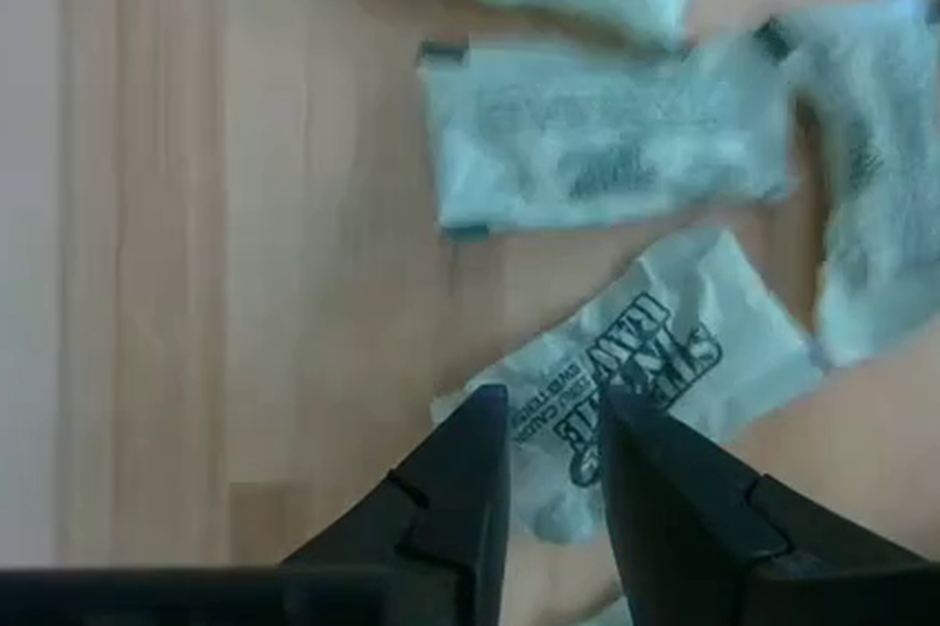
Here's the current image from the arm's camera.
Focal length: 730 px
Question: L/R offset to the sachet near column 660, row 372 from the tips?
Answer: right: 1.5 centimetres

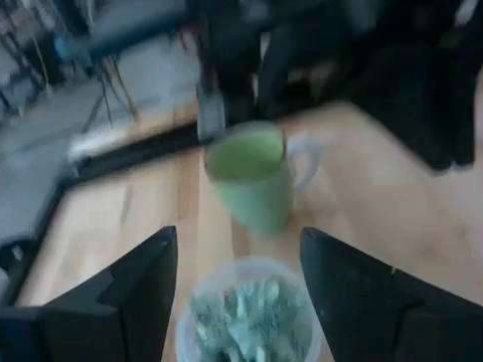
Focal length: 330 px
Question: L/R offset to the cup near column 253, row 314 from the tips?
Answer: right: 2.0 centimetres

